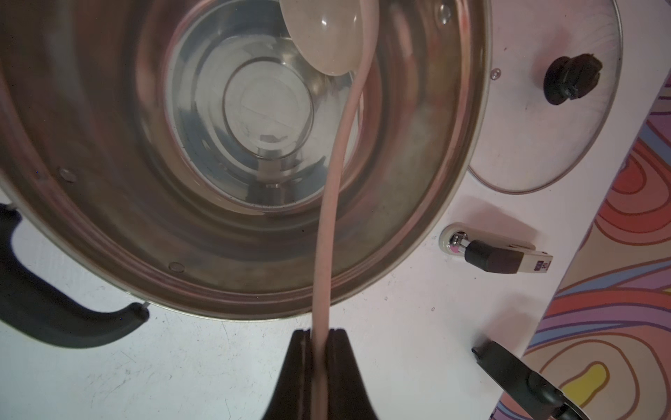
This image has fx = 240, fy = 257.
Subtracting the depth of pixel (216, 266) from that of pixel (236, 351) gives 11.9 cm.
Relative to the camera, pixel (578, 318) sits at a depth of 39.7 cm.
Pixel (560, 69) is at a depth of 25.2 cm.
